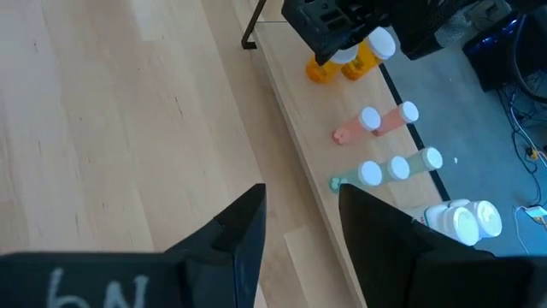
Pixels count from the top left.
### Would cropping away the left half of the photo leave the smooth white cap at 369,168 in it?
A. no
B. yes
B. yes

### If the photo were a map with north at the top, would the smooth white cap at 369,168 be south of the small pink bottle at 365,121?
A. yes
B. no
A. yes

